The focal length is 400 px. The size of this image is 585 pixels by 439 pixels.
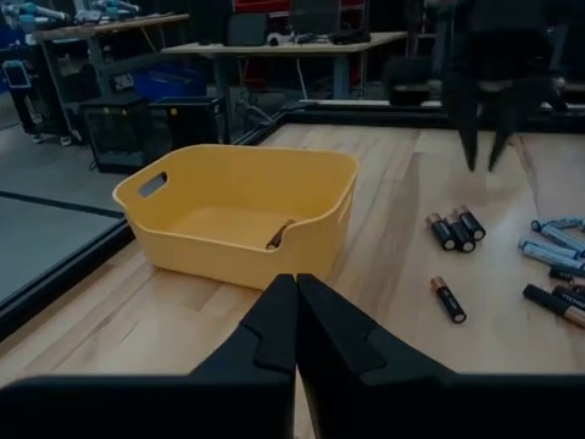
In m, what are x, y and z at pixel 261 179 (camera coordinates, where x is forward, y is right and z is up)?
(0.419, -0.034, 0.042)

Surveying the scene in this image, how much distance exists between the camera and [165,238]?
0.320 metres

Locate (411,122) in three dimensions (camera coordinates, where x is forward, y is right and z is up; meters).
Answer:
(0.695, 0.200, 0.165)

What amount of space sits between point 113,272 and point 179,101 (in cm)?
225.7

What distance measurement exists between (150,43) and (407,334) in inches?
151.40

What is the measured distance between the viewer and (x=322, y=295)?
0.088m

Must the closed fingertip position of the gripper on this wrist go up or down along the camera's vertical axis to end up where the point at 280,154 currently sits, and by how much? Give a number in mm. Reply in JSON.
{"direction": "up", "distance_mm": 86}

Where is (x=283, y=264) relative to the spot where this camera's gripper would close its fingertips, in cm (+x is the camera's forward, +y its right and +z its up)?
(18.5, -0.7, -1.3)

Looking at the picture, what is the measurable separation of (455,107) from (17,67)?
3908mm

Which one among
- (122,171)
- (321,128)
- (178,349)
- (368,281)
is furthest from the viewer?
(122,171)

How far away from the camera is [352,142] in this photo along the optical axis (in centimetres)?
64.9

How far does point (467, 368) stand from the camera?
0.257 meters

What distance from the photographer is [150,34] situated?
11.474 ft

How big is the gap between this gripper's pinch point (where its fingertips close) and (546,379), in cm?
7.6

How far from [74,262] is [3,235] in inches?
80.55

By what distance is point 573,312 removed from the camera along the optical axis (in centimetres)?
28.7

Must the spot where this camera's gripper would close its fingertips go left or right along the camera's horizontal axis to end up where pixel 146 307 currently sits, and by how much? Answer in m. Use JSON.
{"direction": "left", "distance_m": 0.121}

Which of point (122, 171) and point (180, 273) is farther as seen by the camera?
point (122, 171)

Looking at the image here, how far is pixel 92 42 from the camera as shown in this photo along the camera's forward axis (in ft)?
9.994

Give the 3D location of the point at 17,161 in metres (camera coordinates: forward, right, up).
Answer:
(2.956, -2.201, 0.465)

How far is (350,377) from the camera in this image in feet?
0.201

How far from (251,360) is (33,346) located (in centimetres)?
30.3

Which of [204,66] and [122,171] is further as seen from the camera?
[204,66]

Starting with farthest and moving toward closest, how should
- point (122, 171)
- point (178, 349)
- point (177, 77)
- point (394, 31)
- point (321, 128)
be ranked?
point (177, 77) → point (394, 31) → point (122, 171) → point (321, 128) → point (178, 349)

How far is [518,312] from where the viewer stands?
0.299 m

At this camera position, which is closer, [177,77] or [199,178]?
[199,178]

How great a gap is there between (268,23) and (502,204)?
2.718 m
